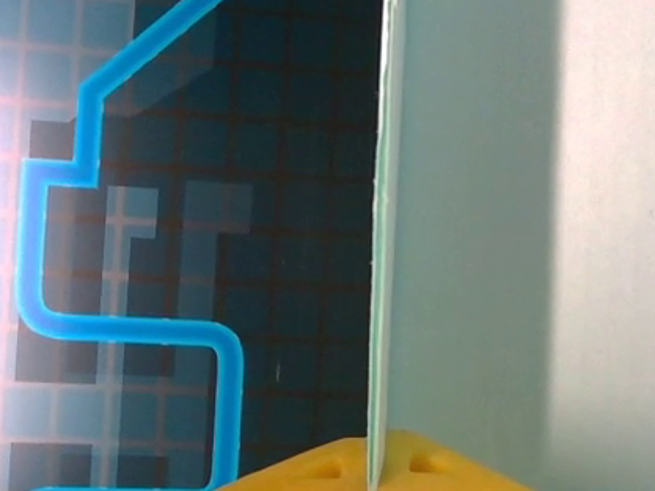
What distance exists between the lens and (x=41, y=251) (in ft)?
1.377

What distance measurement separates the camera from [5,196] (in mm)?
419

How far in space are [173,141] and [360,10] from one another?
159 millimetres

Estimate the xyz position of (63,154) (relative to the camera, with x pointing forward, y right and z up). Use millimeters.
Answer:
(420, -176, 61)

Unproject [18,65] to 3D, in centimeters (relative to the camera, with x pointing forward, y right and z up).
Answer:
(41.9, -20.6, 12.1)

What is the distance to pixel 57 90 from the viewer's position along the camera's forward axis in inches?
16.53

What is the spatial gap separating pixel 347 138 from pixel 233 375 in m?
0.182

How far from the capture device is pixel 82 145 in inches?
16.56

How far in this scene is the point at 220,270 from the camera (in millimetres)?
424

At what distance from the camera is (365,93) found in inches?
16.83

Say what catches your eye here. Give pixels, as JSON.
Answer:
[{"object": "upright box panel", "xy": [618, 262]}]

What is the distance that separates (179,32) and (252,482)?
0.400 metres

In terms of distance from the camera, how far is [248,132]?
42.5 centimetres

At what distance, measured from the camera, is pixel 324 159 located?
42.6cm

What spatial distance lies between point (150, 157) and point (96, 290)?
3.81 inches
